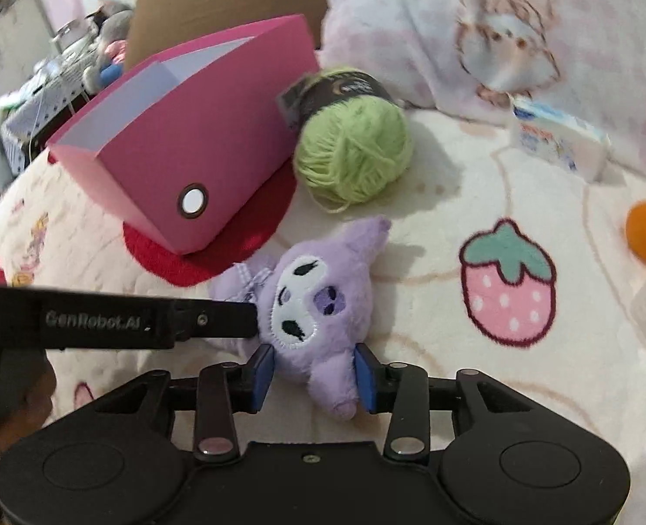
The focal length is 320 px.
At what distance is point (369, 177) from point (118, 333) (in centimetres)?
16.4

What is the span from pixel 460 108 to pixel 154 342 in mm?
284

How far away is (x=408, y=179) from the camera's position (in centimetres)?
22.7

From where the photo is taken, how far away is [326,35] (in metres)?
0.286

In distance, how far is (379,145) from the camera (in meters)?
0.184

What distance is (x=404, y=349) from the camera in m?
0.157

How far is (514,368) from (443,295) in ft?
0.185

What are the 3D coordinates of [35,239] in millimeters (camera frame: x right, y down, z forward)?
(-431, -41, 344)

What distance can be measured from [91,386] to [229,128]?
8.27 inches

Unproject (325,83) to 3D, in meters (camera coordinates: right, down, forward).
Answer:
(0.003, -0.131, 0.212)

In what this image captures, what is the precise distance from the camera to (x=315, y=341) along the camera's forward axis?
13.0 centimetres

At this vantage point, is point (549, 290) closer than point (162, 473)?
No

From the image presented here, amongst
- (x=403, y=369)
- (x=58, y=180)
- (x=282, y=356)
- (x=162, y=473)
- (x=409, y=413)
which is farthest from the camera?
(x=58, y=180)

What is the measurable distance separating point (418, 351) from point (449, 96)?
22.2cm

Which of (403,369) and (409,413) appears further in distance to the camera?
(403,369)

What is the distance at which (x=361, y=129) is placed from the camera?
0.595ft

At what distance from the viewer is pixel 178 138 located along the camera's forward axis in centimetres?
17.9

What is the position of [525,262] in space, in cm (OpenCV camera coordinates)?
(12.0, -0.1, 16.5)

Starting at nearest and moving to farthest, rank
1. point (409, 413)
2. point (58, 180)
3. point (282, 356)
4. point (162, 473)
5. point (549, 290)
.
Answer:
point (162, 473) < point (409, 413) < point (282, 356) < point (549, 290) < point (58, 180)

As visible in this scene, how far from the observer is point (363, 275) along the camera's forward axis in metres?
0.143

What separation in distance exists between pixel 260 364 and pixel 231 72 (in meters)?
0.190

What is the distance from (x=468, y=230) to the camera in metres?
0.189

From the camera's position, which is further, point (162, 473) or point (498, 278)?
point (498, 278)
